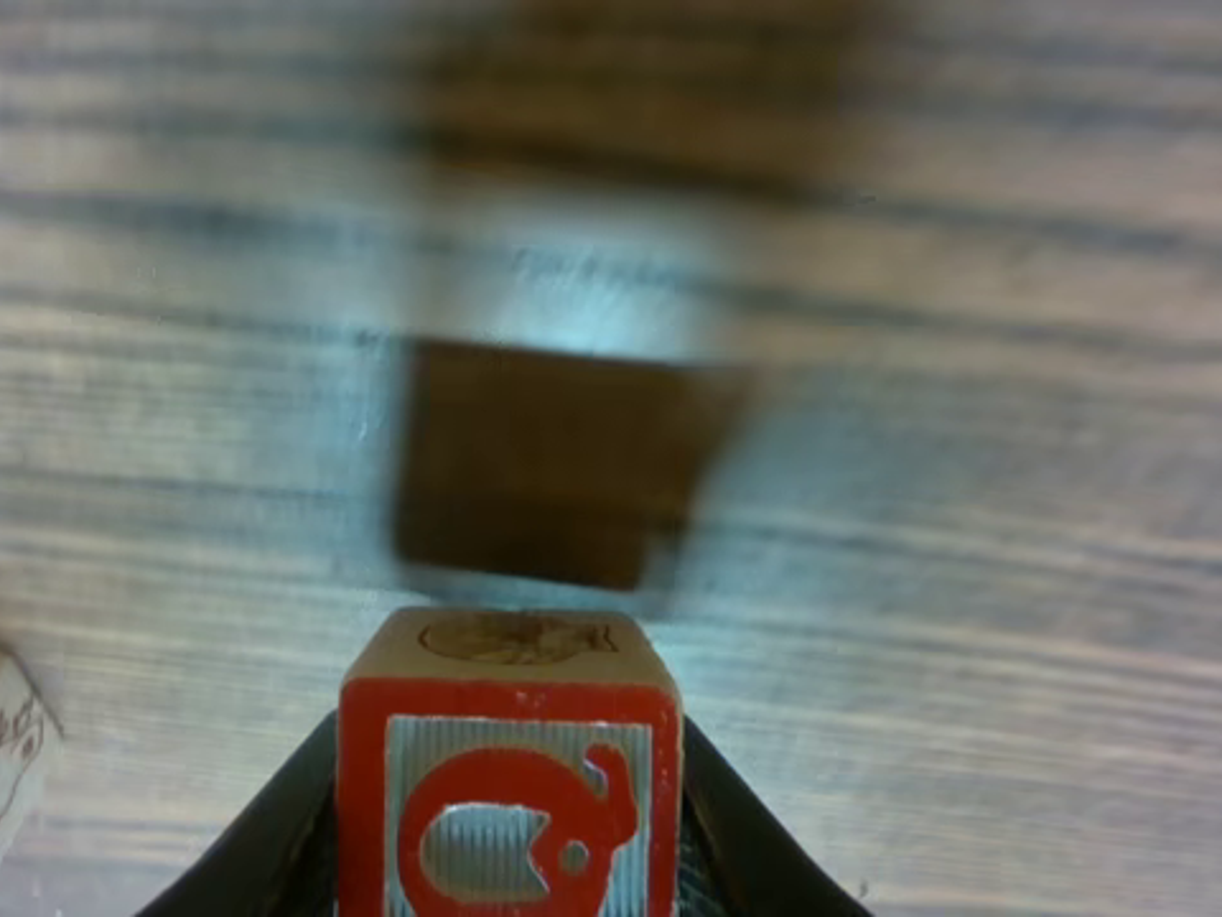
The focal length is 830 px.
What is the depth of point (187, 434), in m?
0.089
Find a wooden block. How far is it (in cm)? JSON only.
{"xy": [507, 717], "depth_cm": 7.3}
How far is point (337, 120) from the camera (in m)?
0.064
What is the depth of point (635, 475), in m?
0.086
